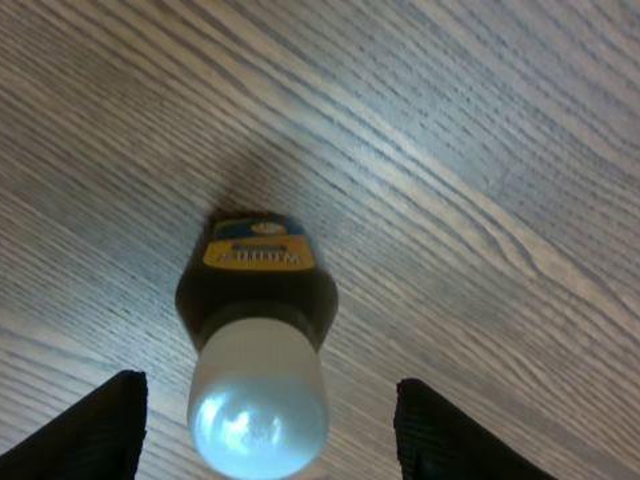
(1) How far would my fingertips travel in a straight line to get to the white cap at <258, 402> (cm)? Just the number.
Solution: 1.2
